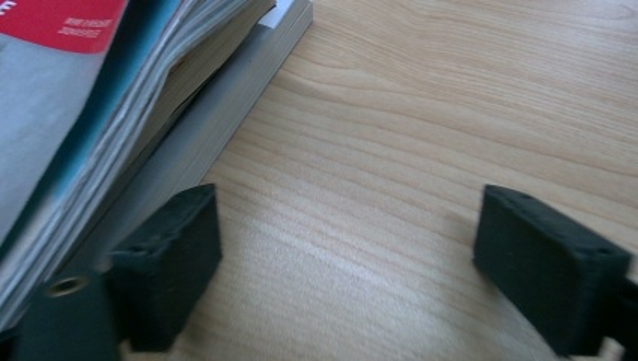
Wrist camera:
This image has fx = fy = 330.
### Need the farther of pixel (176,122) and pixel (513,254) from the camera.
The more distant is pixel (176,122).

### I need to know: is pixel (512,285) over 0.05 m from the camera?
yes

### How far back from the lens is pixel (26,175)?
About 0.079 m.

